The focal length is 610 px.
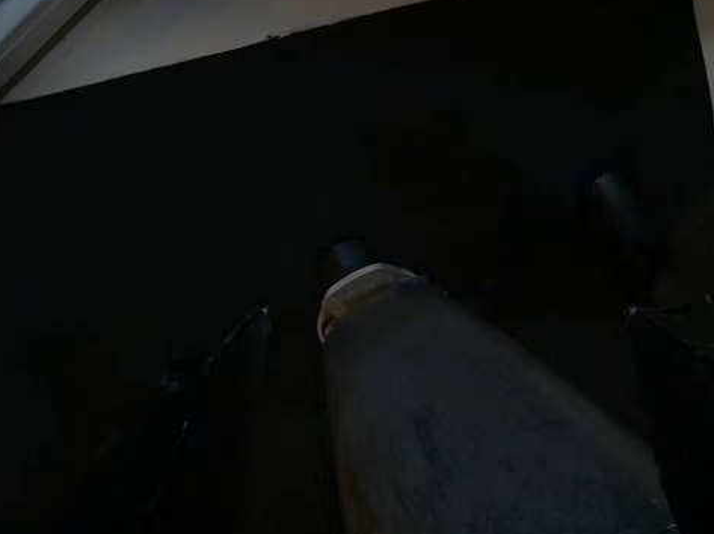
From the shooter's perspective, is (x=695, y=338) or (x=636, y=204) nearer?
(x=695, y=338)

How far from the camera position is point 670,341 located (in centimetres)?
9.0

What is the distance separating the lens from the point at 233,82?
60.0cm

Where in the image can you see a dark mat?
(222,195)

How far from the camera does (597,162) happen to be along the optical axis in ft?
1.987

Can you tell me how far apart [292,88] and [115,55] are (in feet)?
0.553

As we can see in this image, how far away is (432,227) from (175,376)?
543 mm

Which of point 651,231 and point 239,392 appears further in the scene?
point 651,231

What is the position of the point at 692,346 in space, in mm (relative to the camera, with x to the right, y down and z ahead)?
(49, 12, 85)

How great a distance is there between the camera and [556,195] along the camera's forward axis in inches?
23.98

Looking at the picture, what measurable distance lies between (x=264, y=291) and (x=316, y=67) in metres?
0.232

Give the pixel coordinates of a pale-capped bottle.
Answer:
(477,453)

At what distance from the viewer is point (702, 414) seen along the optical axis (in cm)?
7.9

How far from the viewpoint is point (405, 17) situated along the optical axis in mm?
596

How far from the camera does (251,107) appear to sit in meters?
0.605

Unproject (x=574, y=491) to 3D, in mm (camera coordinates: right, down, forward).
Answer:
(36, 38, 99)

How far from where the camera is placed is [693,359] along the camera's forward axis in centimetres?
8.3

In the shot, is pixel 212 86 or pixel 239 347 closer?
pixel 239 347

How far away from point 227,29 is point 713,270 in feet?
1.573
